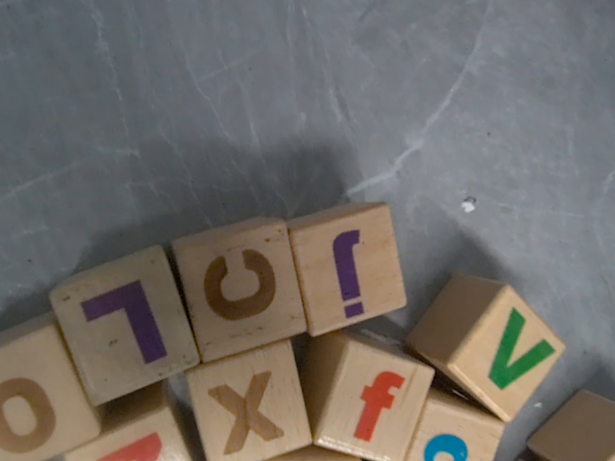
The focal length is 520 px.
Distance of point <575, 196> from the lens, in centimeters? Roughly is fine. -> 20
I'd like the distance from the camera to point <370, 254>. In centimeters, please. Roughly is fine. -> 14
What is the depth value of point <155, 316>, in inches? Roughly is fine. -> 5
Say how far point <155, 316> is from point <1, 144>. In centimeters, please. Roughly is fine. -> 7
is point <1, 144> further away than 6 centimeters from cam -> yes
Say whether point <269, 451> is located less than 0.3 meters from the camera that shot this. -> yes
